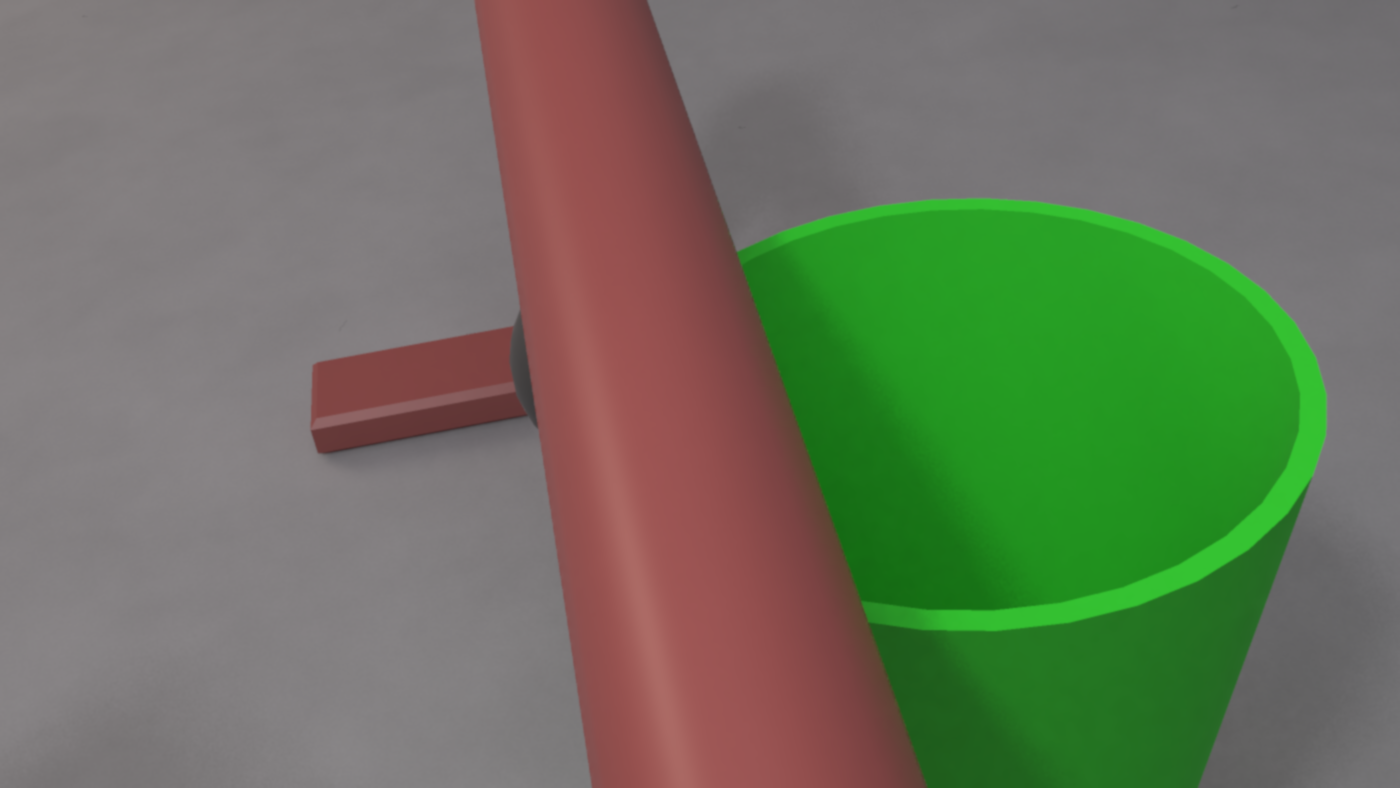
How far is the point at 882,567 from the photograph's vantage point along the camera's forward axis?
0.886ft

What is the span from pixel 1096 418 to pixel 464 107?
0.395 meters

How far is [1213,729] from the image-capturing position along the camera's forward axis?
21.4cm

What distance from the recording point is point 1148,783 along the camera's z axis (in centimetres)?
20.6

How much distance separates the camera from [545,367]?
17.7 centimetres

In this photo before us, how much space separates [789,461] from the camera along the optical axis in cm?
15.8

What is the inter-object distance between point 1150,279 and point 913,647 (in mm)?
79

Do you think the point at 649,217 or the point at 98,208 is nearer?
the point at 649,217

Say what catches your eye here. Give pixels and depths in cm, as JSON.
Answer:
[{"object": "cup", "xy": [1045, 474], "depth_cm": 25.8}]

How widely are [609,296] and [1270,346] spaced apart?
9.0 centimetres

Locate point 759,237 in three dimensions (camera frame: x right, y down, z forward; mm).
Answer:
(18, -48, 510)

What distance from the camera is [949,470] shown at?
0.861 feet

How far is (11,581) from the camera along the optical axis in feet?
1.376

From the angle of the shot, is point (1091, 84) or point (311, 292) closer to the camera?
point (311, 292)

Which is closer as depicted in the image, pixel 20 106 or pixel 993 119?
pixel 993 119

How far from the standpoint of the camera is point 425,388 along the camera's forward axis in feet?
1.461

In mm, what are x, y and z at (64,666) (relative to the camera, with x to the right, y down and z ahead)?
(-150, 64, 393)

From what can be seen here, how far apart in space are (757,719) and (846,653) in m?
0.012
